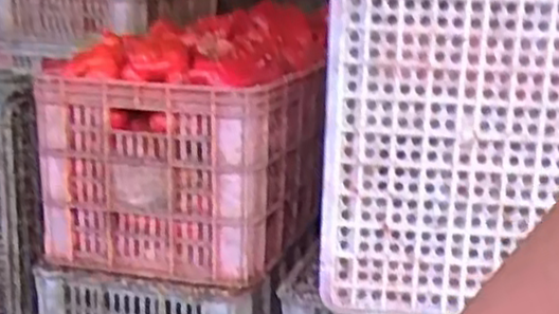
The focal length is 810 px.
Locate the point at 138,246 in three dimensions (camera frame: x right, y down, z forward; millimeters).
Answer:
(-199, 127, 1151)

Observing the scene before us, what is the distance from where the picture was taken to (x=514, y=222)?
998 mm

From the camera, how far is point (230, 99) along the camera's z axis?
1.05 metres

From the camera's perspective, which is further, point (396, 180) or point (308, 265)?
point (308, 265)

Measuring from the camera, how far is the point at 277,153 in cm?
118.8

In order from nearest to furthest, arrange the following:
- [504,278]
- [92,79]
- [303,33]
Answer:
[504,278], [92,79], [303,33]

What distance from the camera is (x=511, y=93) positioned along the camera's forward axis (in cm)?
96.9

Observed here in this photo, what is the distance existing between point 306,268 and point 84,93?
428 millimetres

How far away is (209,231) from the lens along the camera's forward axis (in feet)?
3.69

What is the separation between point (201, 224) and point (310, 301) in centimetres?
18.4

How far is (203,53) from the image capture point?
1.13 metres

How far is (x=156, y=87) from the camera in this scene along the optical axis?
3.562ft

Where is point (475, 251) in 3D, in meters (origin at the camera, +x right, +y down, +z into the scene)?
(0.250, 0.120, 1.016)

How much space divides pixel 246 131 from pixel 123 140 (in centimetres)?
17.6

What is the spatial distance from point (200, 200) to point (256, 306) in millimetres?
197

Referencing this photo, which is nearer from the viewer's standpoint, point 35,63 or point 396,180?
point 396,180

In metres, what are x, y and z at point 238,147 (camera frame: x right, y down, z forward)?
(-0.055, -0.013, 1.097)

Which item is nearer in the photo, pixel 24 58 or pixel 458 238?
pixel 458 238

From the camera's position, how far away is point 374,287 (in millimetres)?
1039

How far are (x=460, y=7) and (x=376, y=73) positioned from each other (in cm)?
12.8

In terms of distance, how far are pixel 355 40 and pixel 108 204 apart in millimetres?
427

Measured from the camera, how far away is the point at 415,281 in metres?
1.03

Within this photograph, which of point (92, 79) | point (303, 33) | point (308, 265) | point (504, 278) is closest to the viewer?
point (504, 278)
